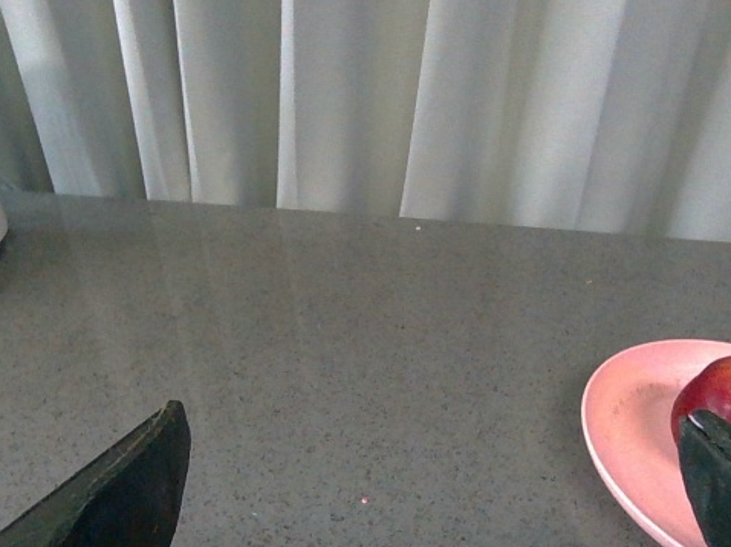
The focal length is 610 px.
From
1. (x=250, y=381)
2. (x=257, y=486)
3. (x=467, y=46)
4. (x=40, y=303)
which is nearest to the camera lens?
(x=257, y=486)

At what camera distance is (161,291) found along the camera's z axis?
60.4cm

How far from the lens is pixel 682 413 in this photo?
1.294 ft

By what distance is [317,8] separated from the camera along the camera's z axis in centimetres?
62.3

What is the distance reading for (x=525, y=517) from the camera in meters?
0.36

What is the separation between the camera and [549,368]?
490 millimetres

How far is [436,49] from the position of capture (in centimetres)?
62.5

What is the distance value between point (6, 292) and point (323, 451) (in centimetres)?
39.1

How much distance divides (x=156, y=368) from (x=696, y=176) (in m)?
0.59

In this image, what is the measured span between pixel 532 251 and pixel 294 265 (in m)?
0.26

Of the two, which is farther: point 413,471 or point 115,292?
point 115,292

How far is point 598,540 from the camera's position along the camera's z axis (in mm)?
349

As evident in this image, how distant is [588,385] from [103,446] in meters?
0.34

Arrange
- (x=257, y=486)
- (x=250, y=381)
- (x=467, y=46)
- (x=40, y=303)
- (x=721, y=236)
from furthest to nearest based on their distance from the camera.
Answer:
1. (x=721, y=236)
2. (x=467, y=46)
3. (x=40, y=303)
4. (x=250, y=381)
5. (x=257, y=486)

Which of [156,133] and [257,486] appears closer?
[257,486]

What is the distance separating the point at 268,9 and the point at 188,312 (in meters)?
0.34

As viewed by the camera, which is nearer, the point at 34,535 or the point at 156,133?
the point at 34,535

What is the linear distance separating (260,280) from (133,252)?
0.16m

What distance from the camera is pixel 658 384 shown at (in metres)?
0.46

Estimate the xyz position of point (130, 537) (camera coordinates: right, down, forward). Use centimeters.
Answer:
(-3.1, 3.5, 8.0)

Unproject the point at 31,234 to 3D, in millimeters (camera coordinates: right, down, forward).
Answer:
(-393, -46, 720)

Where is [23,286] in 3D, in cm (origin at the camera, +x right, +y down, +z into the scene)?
(-34.4, 1.3, 61.4)

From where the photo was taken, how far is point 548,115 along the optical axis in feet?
2.17
